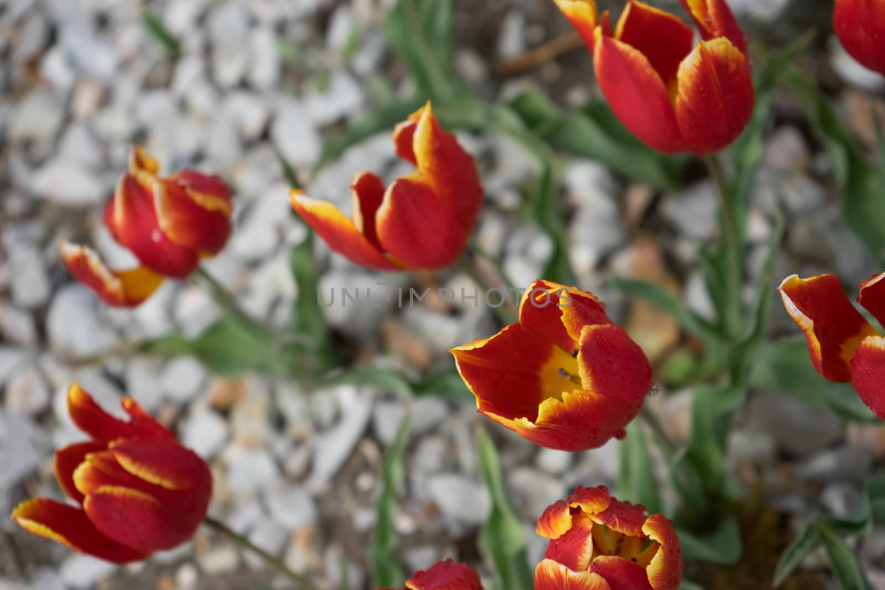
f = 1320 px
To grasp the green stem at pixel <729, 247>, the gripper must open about 5 mm.
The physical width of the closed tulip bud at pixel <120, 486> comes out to 48 mm.
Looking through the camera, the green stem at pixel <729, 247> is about 480 mm away.
